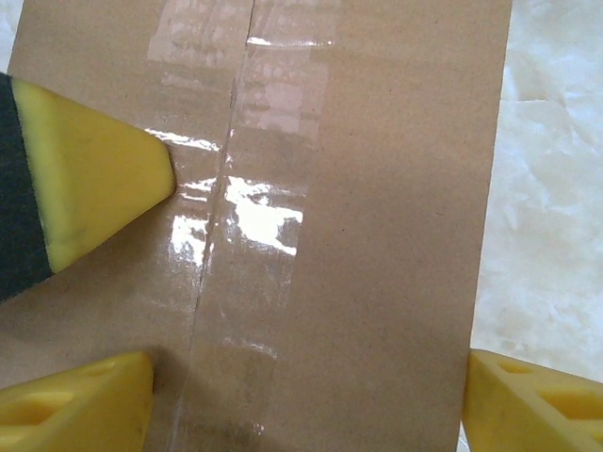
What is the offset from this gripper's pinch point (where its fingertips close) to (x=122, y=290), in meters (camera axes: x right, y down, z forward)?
(-0.047, -0.020, 0.001)

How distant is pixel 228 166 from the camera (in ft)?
0.308

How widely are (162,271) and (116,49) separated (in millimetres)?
62

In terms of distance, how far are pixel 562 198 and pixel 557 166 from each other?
0.074ft

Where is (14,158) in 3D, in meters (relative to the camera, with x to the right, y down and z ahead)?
(-0.050, -0.012, 0.064)

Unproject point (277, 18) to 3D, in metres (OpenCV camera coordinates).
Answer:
(-0.006, -0.055, 0.096)

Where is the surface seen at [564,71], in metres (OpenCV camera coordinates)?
(0.186, -0.112, 0.259)

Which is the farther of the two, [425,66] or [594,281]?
[594,281]

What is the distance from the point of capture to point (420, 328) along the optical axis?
0.087 metres

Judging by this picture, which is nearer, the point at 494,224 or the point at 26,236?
the point at 26,236

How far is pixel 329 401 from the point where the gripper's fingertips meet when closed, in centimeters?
1.0

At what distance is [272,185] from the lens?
9.2 centimetres

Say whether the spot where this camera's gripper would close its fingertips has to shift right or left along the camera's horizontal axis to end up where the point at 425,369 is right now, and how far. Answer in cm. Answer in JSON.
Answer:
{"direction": "right", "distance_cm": 2.8}

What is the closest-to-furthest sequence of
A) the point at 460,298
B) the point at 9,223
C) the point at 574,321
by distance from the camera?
the point at 9,223, the point at 460,298, the point at 574,321

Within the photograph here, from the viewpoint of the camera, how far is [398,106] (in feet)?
0.299

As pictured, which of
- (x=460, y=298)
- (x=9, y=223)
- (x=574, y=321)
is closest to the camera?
(x=9, y=223)

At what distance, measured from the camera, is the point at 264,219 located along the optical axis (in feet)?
0.301

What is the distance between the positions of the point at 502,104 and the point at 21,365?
297mm

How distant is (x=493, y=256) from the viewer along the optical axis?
250mm

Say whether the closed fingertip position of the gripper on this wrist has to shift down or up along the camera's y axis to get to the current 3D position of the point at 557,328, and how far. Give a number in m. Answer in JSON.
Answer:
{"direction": "down", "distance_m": 0.030}

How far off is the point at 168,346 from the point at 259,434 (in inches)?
1.20

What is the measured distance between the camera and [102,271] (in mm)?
96

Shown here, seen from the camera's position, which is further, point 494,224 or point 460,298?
point 494,224

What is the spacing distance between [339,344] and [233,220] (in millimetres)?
40

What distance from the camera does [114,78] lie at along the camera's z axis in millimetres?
99

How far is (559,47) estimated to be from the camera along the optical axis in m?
0.261

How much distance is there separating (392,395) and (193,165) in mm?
74
